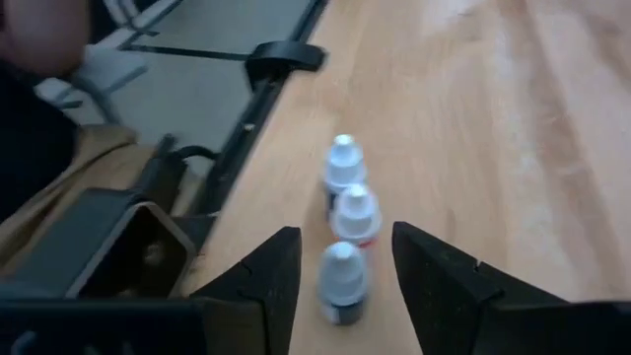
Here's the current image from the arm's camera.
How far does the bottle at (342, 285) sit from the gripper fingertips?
0.7 in.
